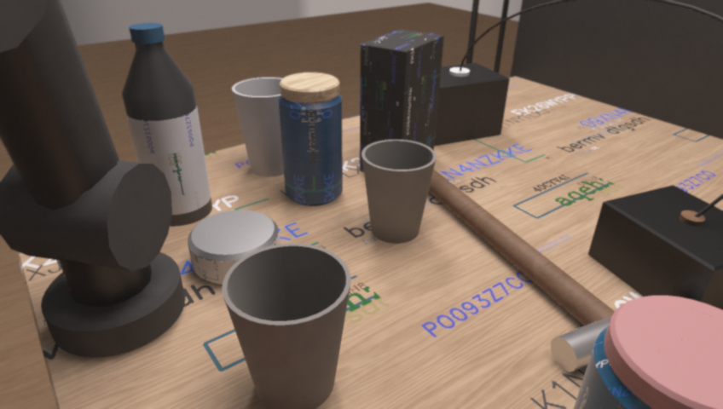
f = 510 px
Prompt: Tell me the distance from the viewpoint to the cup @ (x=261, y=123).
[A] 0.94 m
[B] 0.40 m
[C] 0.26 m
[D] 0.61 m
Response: D

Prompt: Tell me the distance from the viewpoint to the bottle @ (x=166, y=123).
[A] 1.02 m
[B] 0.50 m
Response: B

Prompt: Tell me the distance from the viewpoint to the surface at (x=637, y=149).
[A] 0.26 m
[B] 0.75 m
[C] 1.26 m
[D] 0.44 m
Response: B

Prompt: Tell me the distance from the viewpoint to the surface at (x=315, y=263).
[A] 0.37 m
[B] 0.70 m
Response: A

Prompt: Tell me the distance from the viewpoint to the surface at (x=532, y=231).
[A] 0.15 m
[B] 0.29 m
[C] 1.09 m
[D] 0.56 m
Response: D

